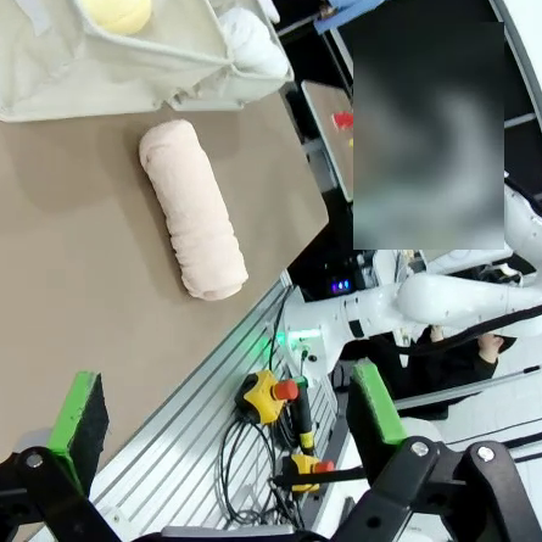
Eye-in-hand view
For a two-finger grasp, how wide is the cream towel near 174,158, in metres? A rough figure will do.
Probably around 0.07 m.
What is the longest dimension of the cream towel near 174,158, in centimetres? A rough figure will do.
21 cm end to end.
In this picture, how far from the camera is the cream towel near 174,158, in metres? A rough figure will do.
I'd say 0.49 m.
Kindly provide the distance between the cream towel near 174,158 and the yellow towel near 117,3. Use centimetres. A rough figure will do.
Approximately 20 cm.
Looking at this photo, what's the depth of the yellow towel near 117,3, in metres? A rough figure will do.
The camera is 0.45 m from the yellow towel near 117,3.
